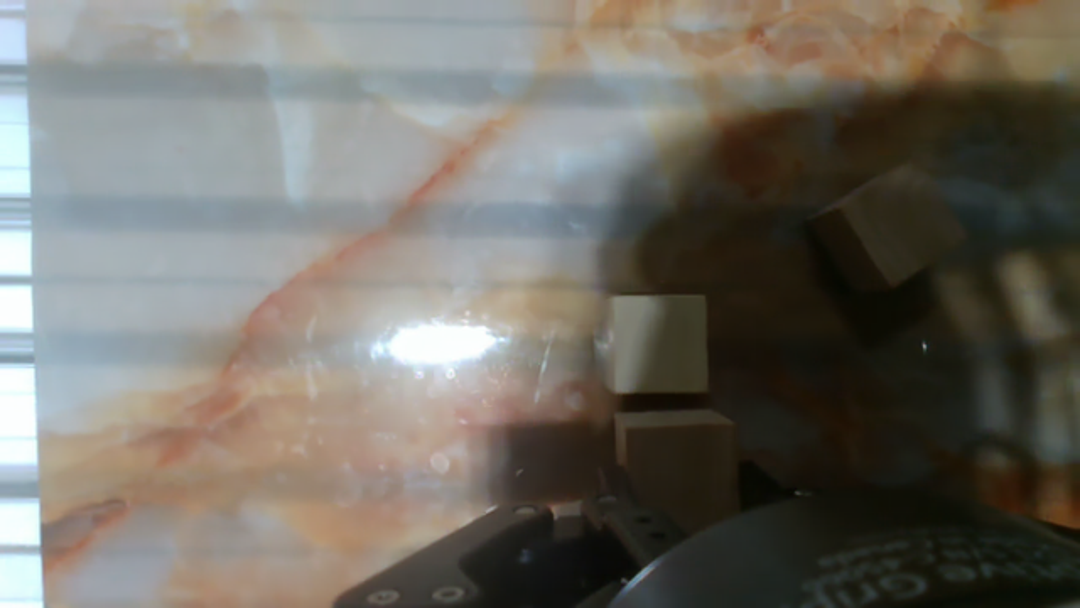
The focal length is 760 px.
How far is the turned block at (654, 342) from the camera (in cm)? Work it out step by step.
True size ≈ 2.9 cm
Endpoints: (654, 296), (654, 392)
Apparent size = 392 - 296 = 96 px
Depth = focal length × true size / apparent size = 760 × 2.9 / 96 = 23.0 cm
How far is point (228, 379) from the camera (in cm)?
25.8
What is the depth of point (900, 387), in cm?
26.6
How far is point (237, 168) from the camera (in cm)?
26.0
